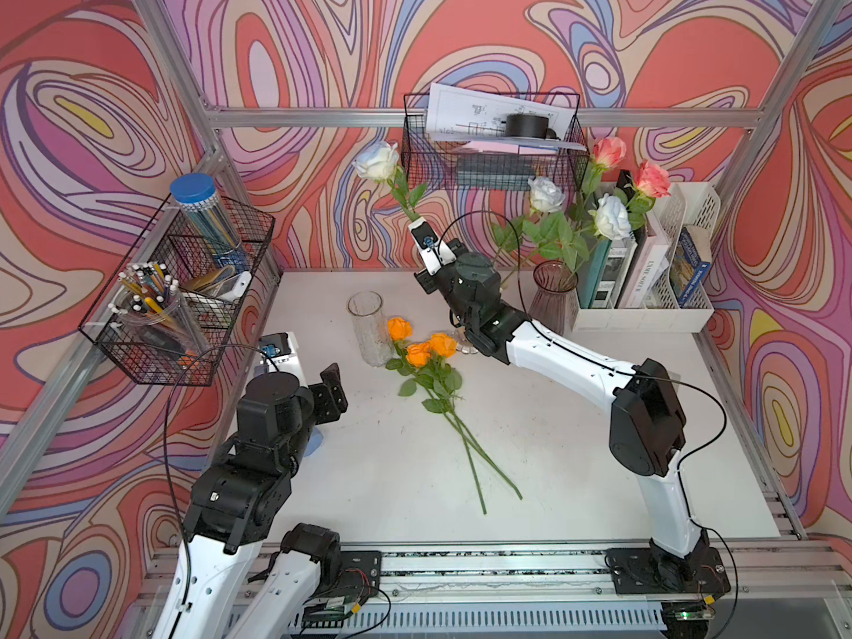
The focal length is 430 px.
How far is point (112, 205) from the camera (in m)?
0.69
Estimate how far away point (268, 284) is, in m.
1.25
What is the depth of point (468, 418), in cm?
94.1
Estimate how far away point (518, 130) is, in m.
0.84
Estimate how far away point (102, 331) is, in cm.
62.0
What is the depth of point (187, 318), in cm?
68.2
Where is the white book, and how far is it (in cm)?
(653, 254), 91.6 cm
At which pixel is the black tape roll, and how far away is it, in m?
(527, 126), 0.835 m
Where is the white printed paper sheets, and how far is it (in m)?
(451, 111), 0.865 m
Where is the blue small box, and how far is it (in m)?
(688, 271), 1.030 m
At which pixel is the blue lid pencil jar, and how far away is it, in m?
(196, 192), 0.703 m
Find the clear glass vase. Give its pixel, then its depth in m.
(370, 324), 0.906 m
